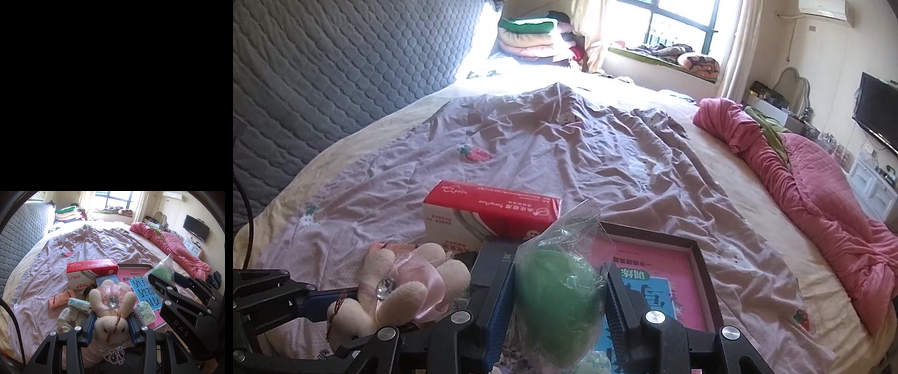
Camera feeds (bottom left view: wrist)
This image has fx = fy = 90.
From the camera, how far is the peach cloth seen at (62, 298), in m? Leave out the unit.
0.242
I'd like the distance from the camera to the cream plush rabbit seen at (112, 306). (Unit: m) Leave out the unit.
0.107
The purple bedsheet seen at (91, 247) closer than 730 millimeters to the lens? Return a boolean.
true
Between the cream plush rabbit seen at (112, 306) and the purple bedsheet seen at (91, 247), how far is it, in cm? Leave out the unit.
50.6
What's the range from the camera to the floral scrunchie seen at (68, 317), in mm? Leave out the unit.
197
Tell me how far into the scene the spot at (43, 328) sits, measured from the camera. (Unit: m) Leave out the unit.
0.181
